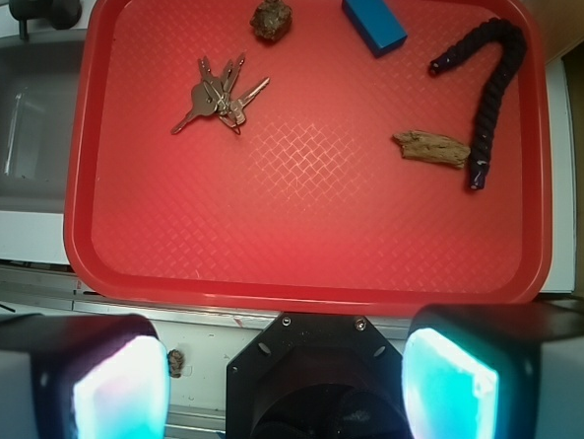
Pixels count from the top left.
Q1. What's the depth to the spot at pixel 190,110 (metres)?
A1. 0.279 meters

Q2. How far off is the red plastic tray at 298,261 from whoever took this picture (metres)?
A2. 0.277 meters

Q3. Is the spot at pixel 335,209 less than 0.14 meters away from where the picture was taken?
A3. no

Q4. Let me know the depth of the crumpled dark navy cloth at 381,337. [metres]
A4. There isn't a crumpled dark navy cloth in this view.

